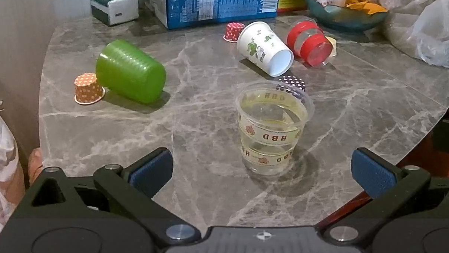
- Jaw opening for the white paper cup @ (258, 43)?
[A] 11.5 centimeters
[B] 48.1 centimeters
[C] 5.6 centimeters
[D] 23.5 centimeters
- [C]
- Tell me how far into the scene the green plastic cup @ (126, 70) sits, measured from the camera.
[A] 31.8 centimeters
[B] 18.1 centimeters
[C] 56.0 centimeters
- [A]
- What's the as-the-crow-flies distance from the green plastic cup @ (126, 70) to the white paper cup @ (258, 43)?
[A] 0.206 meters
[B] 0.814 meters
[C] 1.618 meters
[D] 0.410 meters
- [A]
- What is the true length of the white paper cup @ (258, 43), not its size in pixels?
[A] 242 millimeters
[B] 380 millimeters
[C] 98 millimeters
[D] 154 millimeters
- [C]
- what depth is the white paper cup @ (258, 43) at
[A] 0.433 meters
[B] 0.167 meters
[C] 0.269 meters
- [A]
